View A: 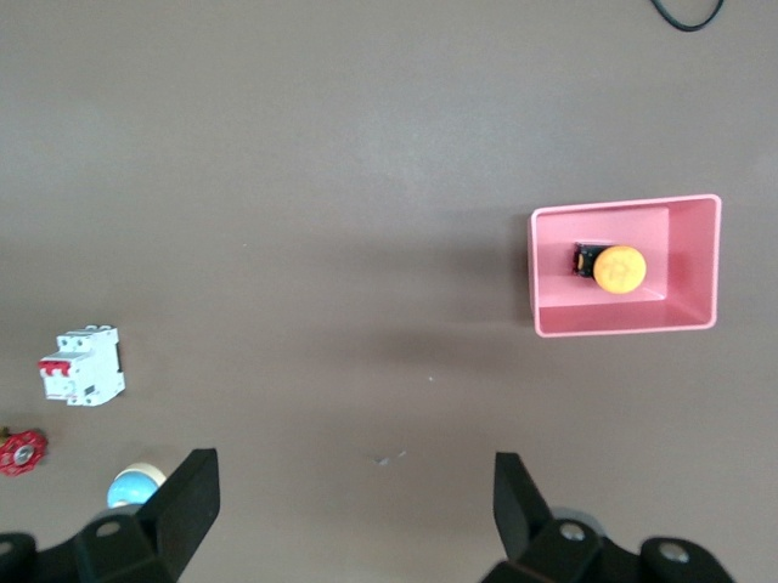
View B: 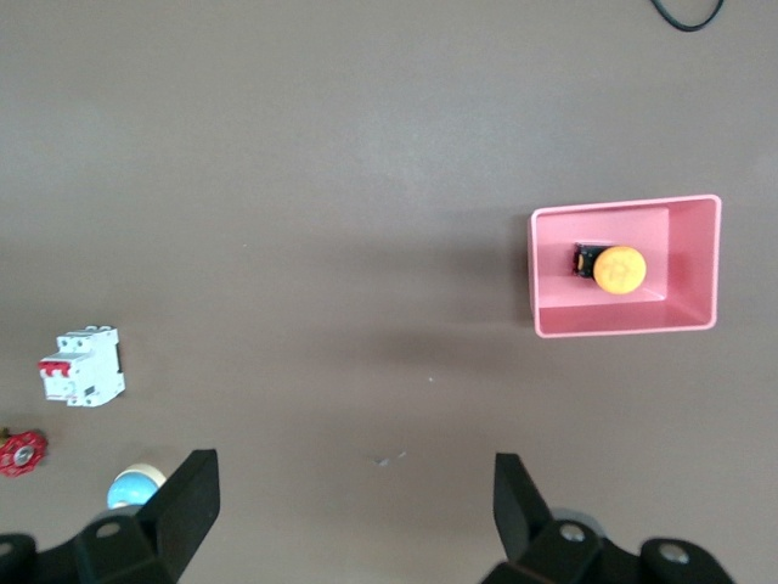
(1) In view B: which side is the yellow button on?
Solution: right
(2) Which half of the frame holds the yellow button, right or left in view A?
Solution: right
